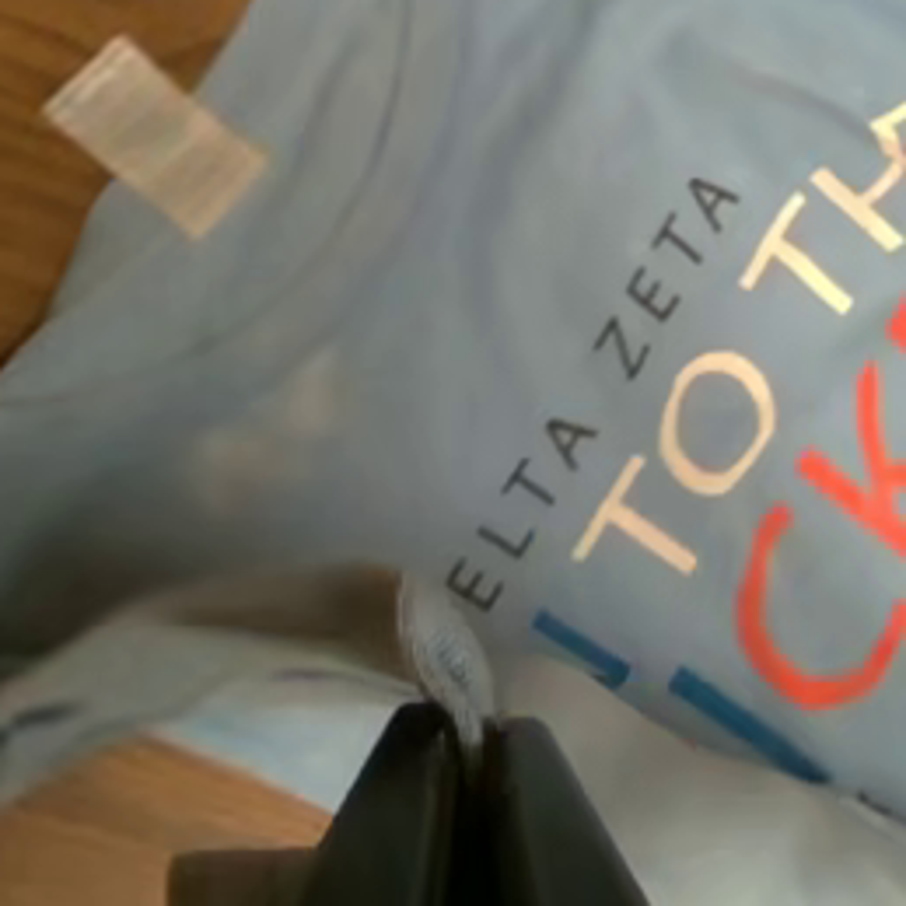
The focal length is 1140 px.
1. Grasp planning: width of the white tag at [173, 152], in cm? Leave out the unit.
2.5
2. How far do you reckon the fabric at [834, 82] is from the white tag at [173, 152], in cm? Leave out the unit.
17.8
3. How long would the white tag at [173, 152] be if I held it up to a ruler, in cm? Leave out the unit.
4.8
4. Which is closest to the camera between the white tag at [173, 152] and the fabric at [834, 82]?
white tag
